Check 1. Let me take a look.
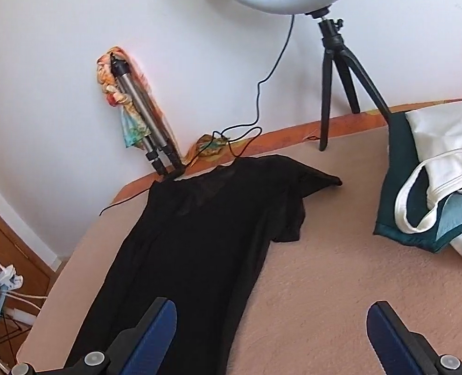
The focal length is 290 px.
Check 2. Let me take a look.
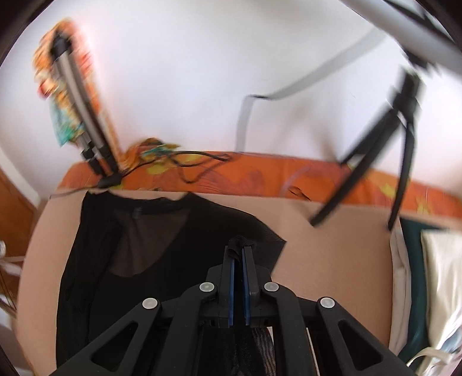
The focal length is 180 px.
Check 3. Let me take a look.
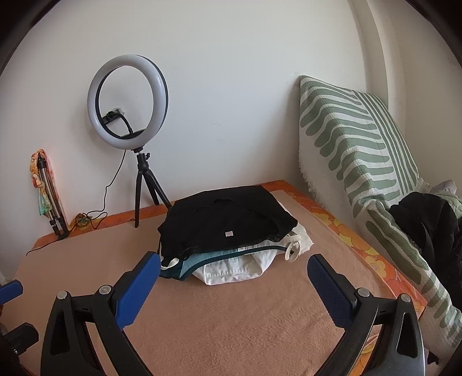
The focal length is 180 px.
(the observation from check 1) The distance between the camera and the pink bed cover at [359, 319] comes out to 208 millimeters.
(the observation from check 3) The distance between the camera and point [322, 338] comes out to 176 millimeters.
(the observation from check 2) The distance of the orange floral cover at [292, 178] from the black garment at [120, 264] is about 269 millimeters.
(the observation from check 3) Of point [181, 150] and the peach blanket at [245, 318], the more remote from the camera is point [181, 150].
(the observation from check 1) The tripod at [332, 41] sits 362 millimeters from the camera.
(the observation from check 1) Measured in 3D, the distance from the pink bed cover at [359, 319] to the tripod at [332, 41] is 365 millimeters.
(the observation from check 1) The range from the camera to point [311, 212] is 344 millimeters.
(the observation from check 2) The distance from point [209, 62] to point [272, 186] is 184 millimeters.
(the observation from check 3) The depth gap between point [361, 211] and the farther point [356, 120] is 77 millimeters.
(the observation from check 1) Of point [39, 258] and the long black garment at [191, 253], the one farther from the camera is point [39, 258].
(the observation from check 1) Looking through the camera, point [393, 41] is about 393 millimeters away.
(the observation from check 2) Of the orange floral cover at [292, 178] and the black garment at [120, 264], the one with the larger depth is the orange floral cover.
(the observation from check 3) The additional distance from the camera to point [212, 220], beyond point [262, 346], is 158 millimeters.
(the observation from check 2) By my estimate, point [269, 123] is 243 millimeters from the camera.
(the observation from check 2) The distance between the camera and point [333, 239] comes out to 189 millimeters.
